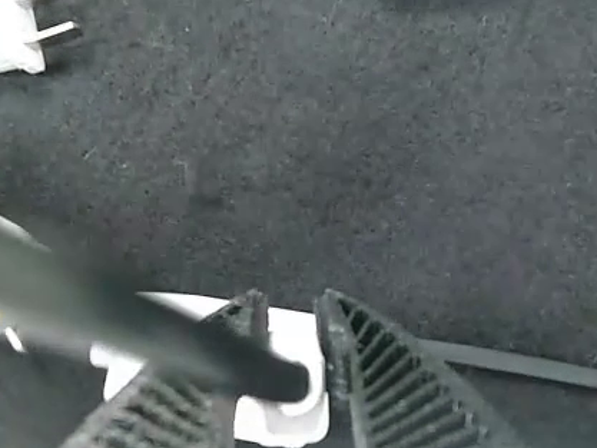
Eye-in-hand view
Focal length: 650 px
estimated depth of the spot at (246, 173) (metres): 0.171
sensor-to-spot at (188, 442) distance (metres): 0.091
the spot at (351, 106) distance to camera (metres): 0.170
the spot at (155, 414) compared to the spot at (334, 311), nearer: spot at (155, 414)
